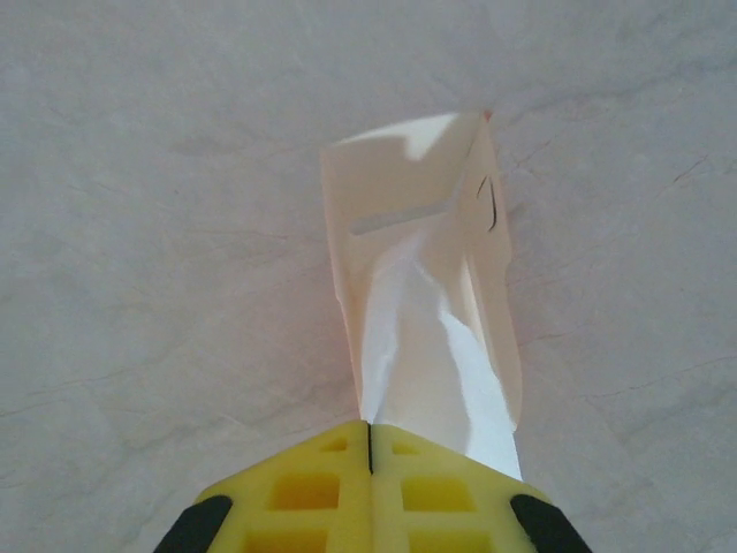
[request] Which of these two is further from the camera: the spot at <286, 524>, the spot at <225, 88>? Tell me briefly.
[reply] The spot at <225, 88>, by depth.
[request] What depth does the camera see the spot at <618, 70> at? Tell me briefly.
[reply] Looks like 24.7 centimeters.
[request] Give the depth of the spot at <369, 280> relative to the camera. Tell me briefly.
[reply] Close to 23.6 centimeters.
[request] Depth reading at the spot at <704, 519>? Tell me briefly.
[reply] Roughly 21.6 centimeters.
